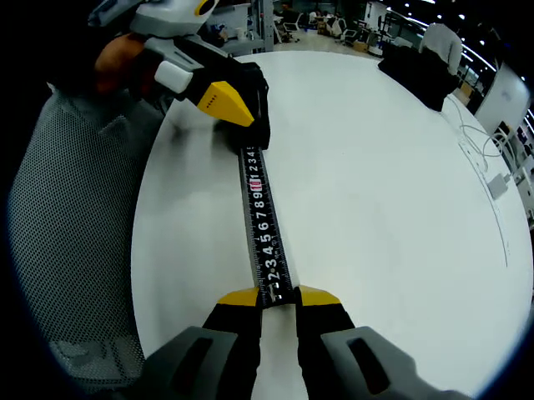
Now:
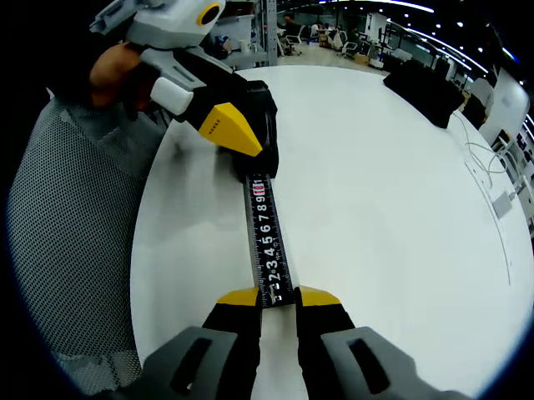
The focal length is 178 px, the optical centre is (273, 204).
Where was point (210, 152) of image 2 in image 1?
[207, 130]
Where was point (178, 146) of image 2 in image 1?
[177, 127]
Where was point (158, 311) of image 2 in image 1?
[157, 279]
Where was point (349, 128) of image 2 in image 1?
[340, 107]
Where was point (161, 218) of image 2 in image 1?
[162, 192]
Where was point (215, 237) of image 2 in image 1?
[212, 204]
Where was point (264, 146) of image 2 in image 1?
[256, 117]
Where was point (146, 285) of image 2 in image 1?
[146, 255]
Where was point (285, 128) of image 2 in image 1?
[279, 108]
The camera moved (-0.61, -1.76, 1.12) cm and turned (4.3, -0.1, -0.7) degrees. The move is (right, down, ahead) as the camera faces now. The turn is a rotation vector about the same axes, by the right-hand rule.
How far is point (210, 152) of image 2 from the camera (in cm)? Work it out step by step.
Same point in image 1: (207, 130)
Lens distortion: too large to triangulate
Depth by eye ≈ 20.9 cm
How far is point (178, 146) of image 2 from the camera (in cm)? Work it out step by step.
Same point in image 1: (177, 127)
Lens distortion: too large to triangulate
Depth by eye ≈ 22.2 cm
